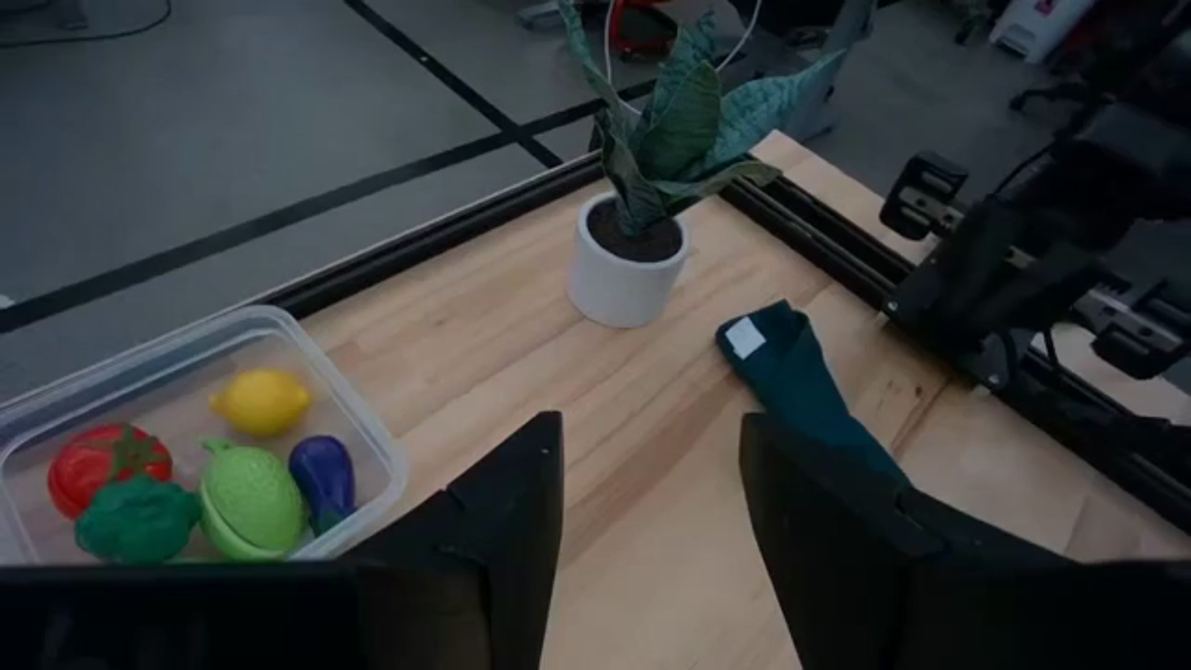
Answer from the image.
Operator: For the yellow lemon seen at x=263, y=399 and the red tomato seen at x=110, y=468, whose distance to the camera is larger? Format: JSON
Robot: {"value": "yellow lemon"}
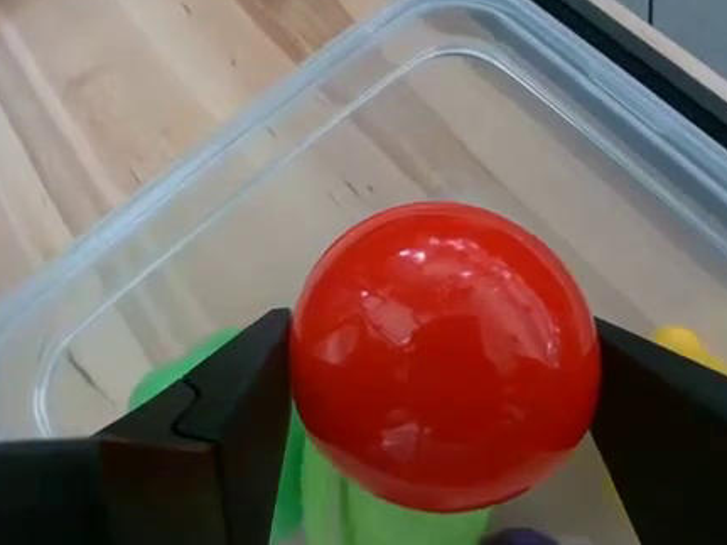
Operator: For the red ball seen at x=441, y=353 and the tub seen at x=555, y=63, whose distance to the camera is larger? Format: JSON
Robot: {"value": "tub"}
